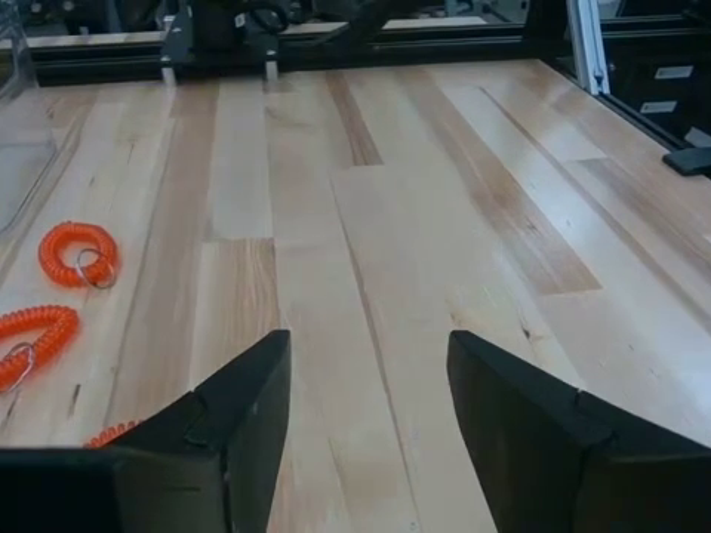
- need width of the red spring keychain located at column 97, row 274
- 46 mm
